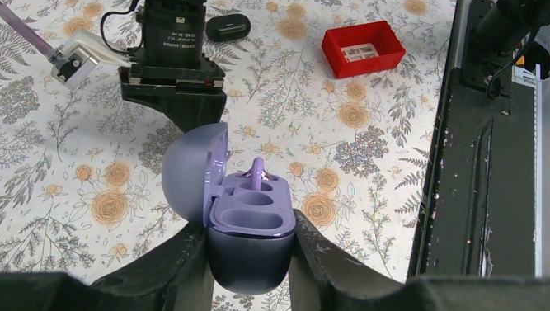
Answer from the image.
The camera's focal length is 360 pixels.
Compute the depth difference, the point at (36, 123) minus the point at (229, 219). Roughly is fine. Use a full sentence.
Compared with the point at (229, 219), the point at (36, 123) is farther from the lens by 312 mm.
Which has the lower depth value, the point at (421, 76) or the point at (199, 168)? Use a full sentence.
Between the point at (421, 76) and the point at (199, 168), the lens is nearest to the point at (199, 168).
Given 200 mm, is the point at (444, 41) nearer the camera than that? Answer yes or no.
no
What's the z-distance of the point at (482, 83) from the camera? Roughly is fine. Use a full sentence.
The camera's distance to the point at (482, 83) comes out to 530 mm.
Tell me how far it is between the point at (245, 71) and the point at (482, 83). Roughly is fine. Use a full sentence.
The real-world distance between the point at (245, 71) and the point at (482, 83) is approximately 344 mm.
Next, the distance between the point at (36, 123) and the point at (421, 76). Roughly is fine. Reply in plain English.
Straight-line distance, the point at (36, 123) to the point at (421, 76): 528 mm.
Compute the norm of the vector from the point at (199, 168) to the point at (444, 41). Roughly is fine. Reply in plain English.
Straight-line distance, the point at (199, 168) to the point at (444, 41): 576 mm.
